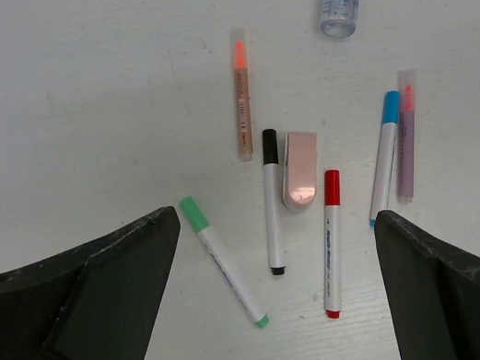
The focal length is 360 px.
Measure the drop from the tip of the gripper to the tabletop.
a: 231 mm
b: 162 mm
b: 162 mm
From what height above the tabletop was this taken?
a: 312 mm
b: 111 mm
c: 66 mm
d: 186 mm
a: 312 mm
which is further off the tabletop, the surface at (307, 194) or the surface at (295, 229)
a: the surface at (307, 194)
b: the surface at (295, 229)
a: the surface at (307, 194)
